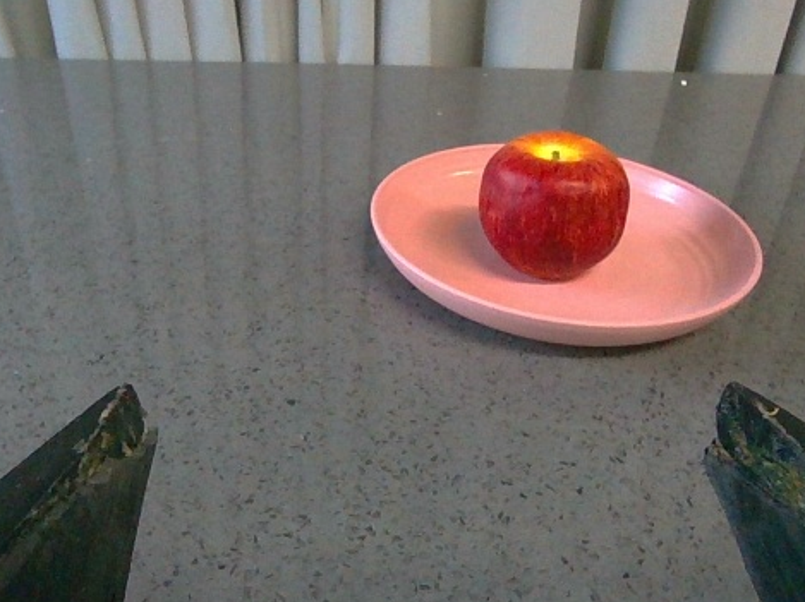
Would it be wrong to say the apple is in the left half of the picture?
yes
Which half of the frame is the better place to drop a tool that must not touch the apple, left or right?
left
With the gripper at the image centre, which of its sides is less likely to bump the plate at (683, 264), right or left?
left
